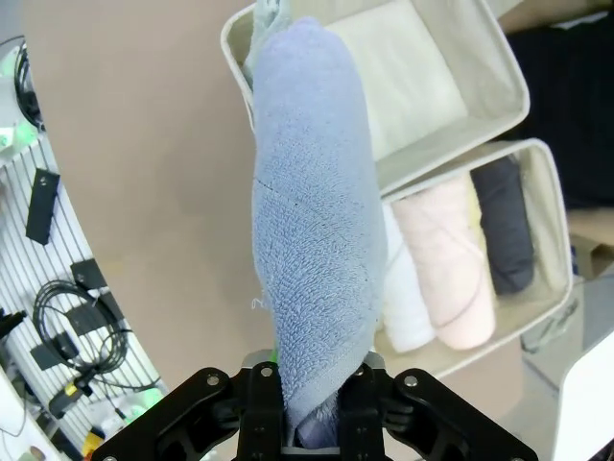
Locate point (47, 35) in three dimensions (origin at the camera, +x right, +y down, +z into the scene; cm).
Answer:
(-41.1, -32.3, 37.0)

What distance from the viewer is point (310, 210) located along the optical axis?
0.408 feet

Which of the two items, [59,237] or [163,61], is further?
[59,237]

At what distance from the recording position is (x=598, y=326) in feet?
4.847

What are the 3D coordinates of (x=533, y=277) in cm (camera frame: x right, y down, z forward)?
(32.2, 5.4, 42.4)

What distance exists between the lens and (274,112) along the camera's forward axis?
0.148 m

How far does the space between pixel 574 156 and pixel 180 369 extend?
2.267 feet

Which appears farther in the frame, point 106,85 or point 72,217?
point 72,217

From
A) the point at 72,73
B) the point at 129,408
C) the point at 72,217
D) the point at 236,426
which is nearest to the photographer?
the point at 236,426

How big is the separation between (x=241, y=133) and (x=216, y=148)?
3.8 centimetres

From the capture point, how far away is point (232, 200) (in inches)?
17.80

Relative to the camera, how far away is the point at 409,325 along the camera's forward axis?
41.1 cm

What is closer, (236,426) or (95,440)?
(236,426)

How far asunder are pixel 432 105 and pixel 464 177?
15.6 centimetres

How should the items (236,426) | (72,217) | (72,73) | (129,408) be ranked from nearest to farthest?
1. (236,426)
2. (72,73)
3. (72,217)
4. (129,408)

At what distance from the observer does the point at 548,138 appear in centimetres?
43.9

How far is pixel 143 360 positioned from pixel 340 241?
27.39 inches

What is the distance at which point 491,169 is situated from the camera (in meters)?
0.390

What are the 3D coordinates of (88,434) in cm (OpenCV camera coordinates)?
(-55.1, 49.1, 65.8)

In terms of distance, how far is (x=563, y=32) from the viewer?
0.364 m

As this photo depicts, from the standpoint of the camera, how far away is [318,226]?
0.397 ft

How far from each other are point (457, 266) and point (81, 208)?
0.506m

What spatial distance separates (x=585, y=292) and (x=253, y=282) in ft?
5.916
